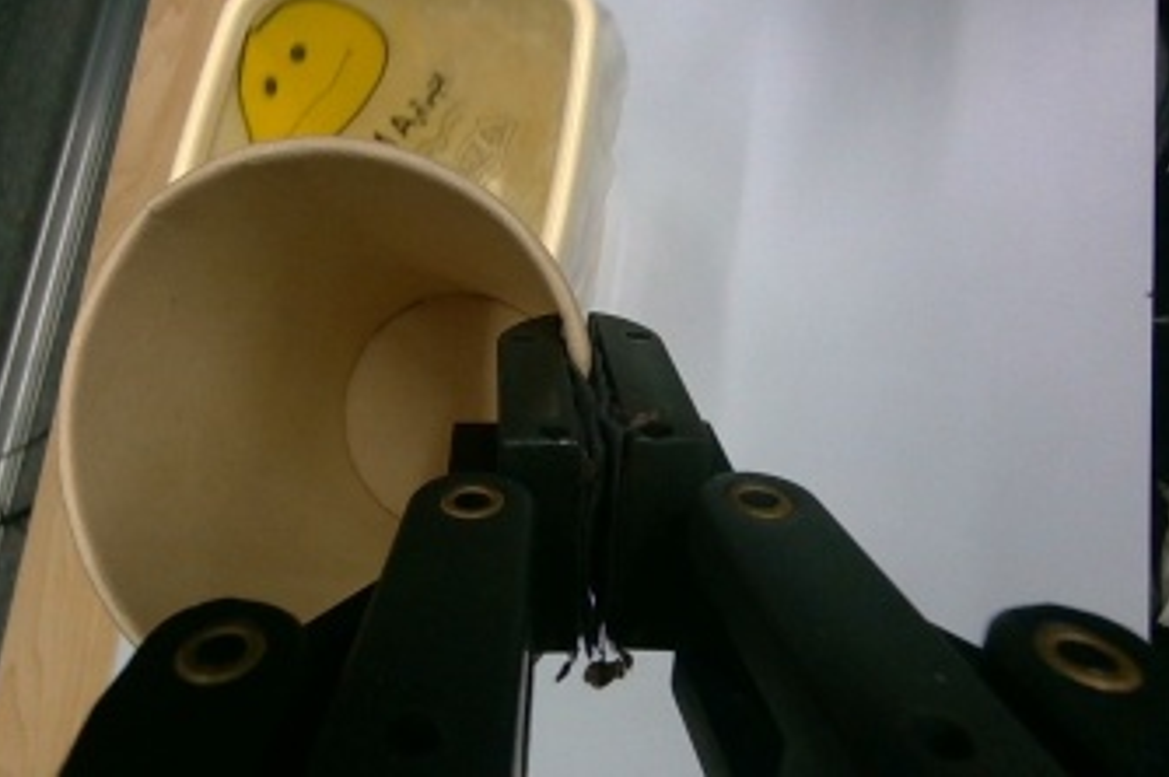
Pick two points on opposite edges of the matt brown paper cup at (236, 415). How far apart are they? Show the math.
Actual size ≈ 7.4 cm
Edges: (86, 563), (473, 183)
Size in pixels = √((473 − 86)² + (563 − 183)²) = 542 px
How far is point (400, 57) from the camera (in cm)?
35.7
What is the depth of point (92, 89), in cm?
144.2
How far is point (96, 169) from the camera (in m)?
1.406
